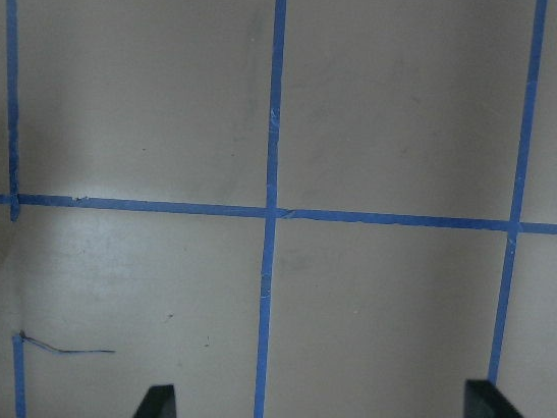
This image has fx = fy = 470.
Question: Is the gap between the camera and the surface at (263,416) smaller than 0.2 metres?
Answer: Nope

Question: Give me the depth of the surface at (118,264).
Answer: ~0.467 metres

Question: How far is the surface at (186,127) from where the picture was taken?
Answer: ~0.449 metres

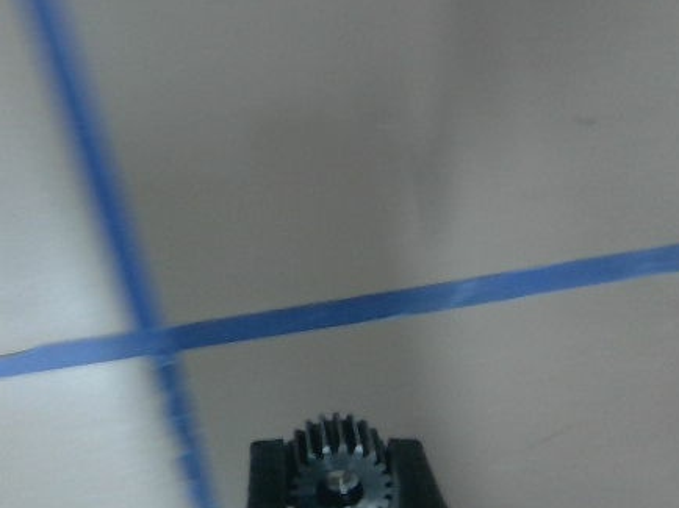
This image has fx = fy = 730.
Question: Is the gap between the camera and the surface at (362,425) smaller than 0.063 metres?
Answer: Nope

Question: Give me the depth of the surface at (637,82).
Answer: ~0.204 metres

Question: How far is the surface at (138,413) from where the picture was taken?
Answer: ~0.224 metres

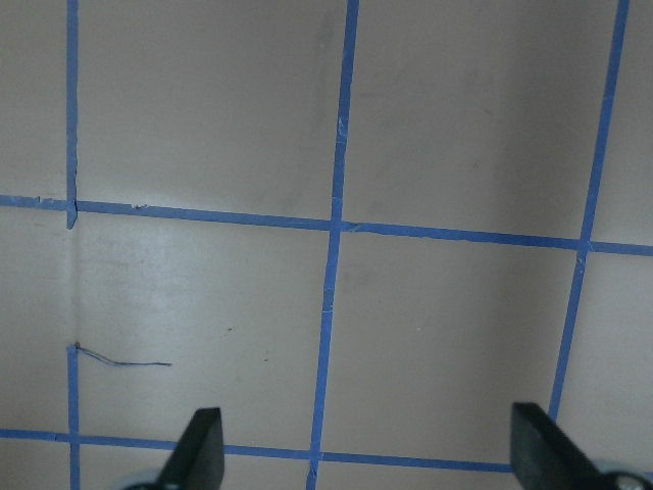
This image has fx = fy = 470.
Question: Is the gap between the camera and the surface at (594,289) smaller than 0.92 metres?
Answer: Yep

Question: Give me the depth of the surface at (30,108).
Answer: ~0.426 metres

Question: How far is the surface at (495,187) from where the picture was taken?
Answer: ~0.444 metres

